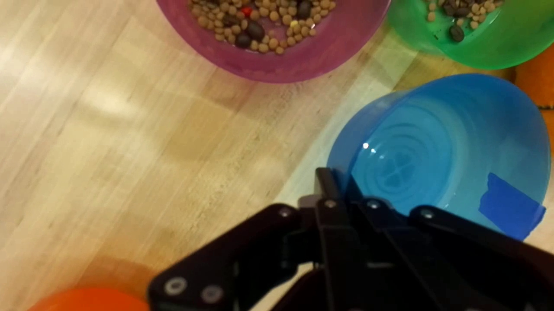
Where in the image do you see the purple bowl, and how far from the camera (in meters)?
(281,69), 0.183 meters

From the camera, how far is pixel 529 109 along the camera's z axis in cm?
15.7

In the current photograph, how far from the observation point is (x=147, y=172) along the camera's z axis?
0.639ft

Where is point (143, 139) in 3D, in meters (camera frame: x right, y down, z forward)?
(-0.080, -0.010, 0.190)

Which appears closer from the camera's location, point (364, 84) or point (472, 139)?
point (472, 139)

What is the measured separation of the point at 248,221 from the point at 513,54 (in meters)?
0.188

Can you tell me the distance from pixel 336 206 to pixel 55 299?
181 mm

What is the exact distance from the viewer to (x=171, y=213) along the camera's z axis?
0.204 m

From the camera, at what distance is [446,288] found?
0.075 meters

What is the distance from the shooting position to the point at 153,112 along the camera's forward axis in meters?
0.188

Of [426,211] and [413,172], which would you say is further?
[413,172]

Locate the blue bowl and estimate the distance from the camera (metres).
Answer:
(472, 138), 0.189 metres

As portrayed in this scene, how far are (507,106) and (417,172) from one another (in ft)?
0.205

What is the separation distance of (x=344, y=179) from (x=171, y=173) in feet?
0.360

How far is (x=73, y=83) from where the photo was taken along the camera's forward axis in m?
0.175

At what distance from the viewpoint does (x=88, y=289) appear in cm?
19.9

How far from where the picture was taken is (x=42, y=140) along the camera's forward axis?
17.8 centimetres

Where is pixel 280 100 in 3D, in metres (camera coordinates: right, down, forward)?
(0.002, -0.036, 0.203)
